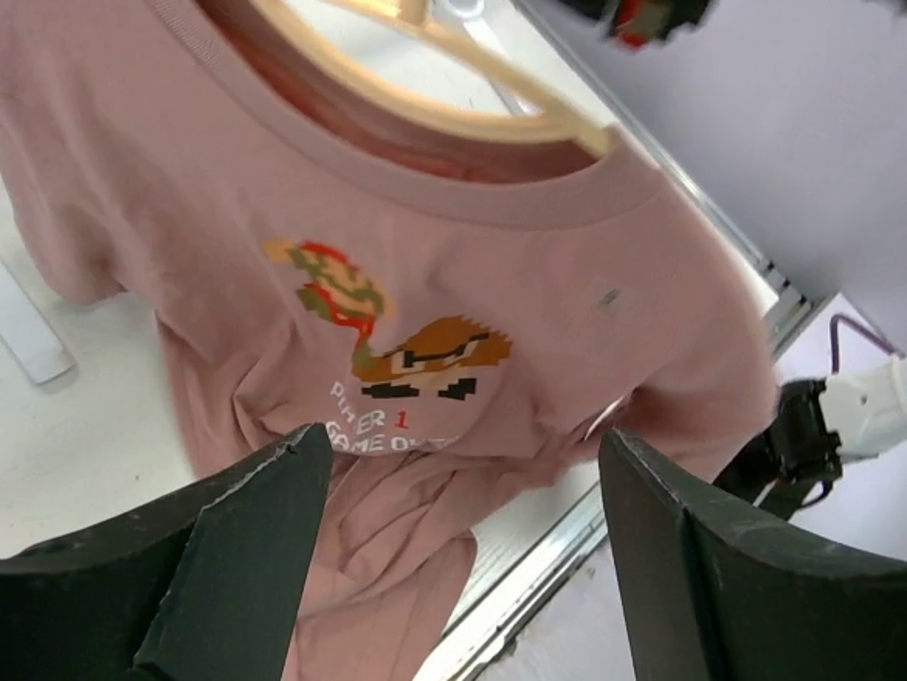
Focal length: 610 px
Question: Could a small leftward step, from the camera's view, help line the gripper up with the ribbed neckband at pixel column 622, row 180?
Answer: no

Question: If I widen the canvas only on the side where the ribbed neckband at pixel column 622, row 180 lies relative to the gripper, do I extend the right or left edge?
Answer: right

